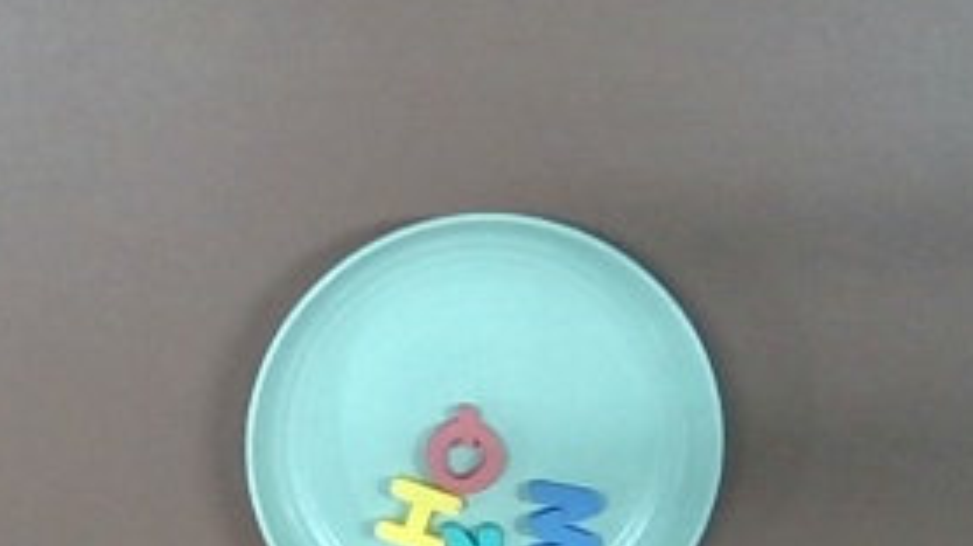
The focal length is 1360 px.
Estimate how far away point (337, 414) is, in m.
0.591
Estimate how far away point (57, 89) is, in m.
0.569
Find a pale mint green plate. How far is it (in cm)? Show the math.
Location: (505, 313)
Opposite edges: (246, 444), (722, 444)
Size in the image = 722 - 246 = 476 px
Actual size: about 20.0 cm
Distance from the camera = focal length * actual size / size in the image = 1360 * 20.0 / 476 = 57.1 cm
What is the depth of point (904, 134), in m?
0.567
